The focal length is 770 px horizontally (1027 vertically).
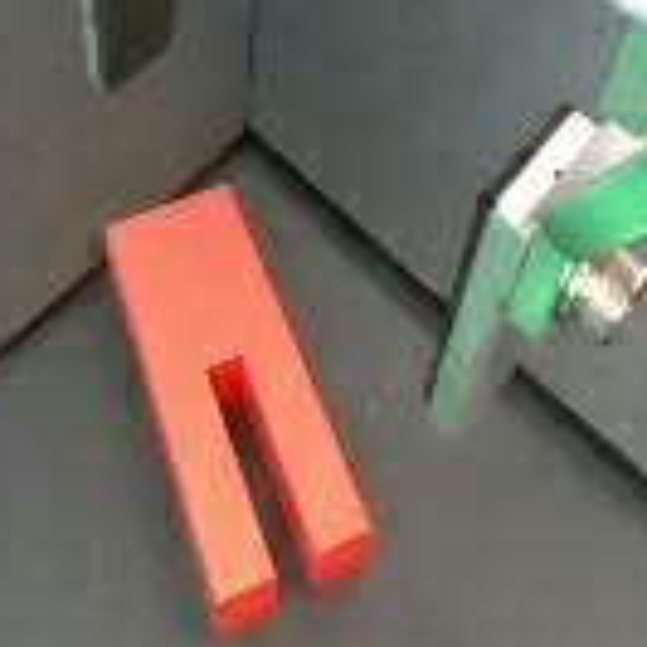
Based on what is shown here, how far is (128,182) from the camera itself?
14.42 inches

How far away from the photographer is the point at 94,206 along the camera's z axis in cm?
35.5

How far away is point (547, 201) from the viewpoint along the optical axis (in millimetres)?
112

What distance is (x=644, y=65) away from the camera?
0.106 metres

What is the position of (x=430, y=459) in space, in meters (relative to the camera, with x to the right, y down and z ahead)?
(0.045, 0.044, 0.334)

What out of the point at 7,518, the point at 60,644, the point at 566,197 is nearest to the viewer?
the point at 566,197

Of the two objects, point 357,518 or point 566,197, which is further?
point 357,518

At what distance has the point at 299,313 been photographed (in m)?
0.366

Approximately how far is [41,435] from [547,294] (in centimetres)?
25.7

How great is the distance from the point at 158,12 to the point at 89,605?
18.3 cm

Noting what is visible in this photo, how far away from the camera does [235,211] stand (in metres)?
0.360

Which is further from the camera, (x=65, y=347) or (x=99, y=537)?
(x=65, y=347)

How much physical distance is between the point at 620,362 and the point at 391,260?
110 mm

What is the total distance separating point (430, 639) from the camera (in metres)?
0.296

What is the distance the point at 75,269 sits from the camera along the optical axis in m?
0.350

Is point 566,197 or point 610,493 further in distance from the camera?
point 610,493

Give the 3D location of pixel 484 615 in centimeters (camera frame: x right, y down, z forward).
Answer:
(6.1, 8.5, 30.2)

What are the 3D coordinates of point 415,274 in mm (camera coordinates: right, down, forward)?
(43, -17, 369)

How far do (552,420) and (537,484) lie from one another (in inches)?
1.04

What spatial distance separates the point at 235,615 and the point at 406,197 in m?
0.172

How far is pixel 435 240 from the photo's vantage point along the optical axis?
0.366 m

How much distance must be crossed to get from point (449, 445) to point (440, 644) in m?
0.069

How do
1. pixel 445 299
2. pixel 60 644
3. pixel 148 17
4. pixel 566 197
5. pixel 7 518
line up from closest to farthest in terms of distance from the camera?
pixel 566 197, pixel 148 17, pixel 60 644, pixel 7 518, pixel 445 299
